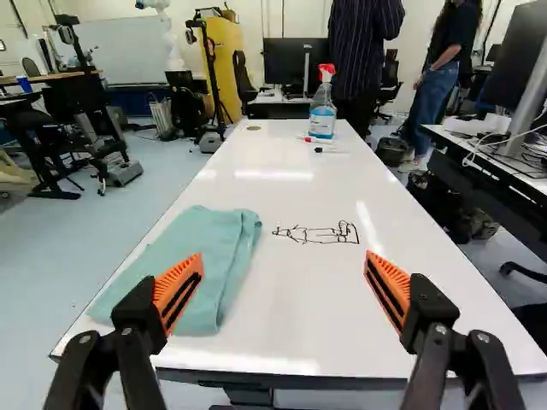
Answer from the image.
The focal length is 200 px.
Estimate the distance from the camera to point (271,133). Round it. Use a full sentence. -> The camera sees point (271,133) at a depth of 91 centimetres.
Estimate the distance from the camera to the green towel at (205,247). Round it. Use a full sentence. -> The camera sees the green towel at (205,247) at a depth of 33 centimetres.
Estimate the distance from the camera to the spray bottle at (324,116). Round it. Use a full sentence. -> The camera sees the spray bottle at (324,116) at a depth of 80 centimetres.
